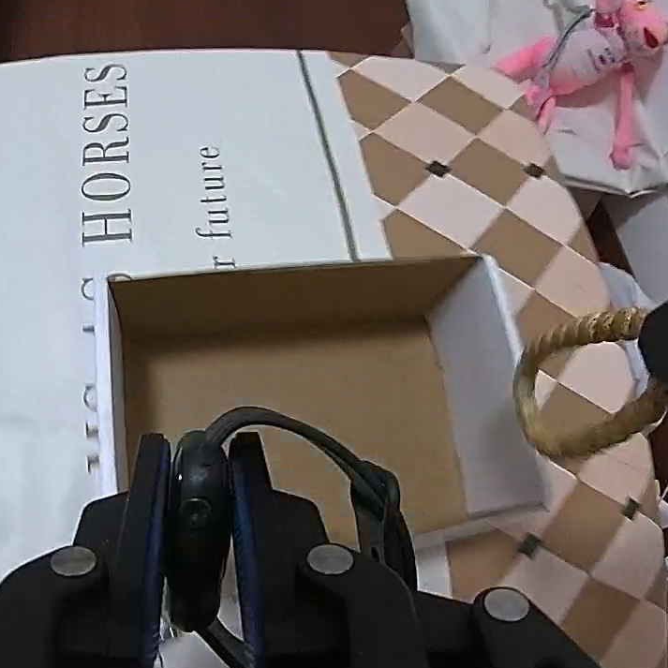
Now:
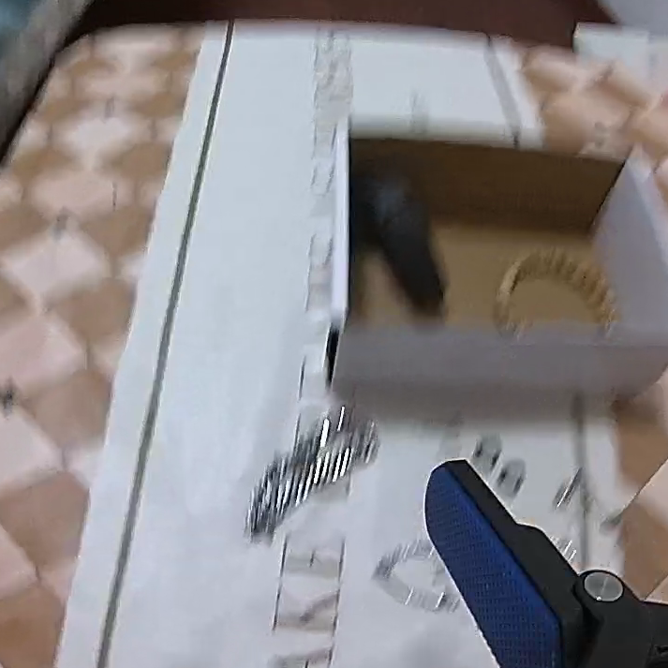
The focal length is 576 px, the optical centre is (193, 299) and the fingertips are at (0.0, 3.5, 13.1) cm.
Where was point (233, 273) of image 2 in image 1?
[3, 431]
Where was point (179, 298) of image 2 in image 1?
out of view
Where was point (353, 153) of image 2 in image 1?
[121, 304]
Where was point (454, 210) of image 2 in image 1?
[255, 330]
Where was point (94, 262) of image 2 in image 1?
out of view
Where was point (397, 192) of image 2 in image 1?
[179, 348]
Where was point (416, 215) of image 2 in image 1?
[205, 357]
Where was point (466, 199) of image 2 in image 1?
[269, 317]
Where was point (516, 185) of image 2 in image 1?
[334, 296]
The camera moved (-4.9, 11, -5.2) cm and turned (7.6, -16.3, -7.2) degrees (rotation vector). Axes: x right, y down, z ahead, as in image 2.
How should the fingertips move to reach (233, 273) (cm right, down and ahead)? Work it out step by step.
Same point in image 1: (3, 431)
Lens distortion: small
Without the rotation = (3, 431) rotated by (-7.6, 16.3, 7.2) degrees = (150, 490)
Disparity in y = 490 - 273 = 217 px
Pixels from centre = 490 - 299 = 191 px
Depth = (focal length * move down - pixels from centre * move ahead) / disparity = (576 * 11 - 191 * (-5.2)) / 217 = (6336 - (-993.2)) / 217 = 7329.2 / 217 = 33.8 cm
Right of the camera = (x - centre x) * depth / focal length = (233 - 193) * 33.8 / 576 = 2.3 cm
Down from the camera = (y - centre y) * depth / focal length = (273 - 299) * 33.8 / 576 = -1.5 cm
From the fingertips = (right, down, depth) - fingertips = (2.3, -1.5, 33.8) - (0.0, 3.5, 13.1) = (2.3, -5.0, 20.7) cm
Would the fingertips close on that exact spot? no
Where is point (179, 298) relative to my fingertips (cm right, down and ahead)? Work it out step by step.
Same point in image 1: out of view, so can't triangulate
Depth: about 32.6 cm
Right of the camera = (x - centre x) * depth / focal length = (179 - 193) * 32.6 / 576 = -0.8 cm
Down from the camera = (y - centre y) * depth / focal length = (298 - 299) * 32.6 / 576 = -0.1 cm
From the fingertips = (right, down, depth) - fingertips = (-0.8, -0.1, 32.6) - (0.0, 3.5, 13.1) = (-0.8, -3.6, 19.5) cm
Would the fingertips close on that exact spot? no
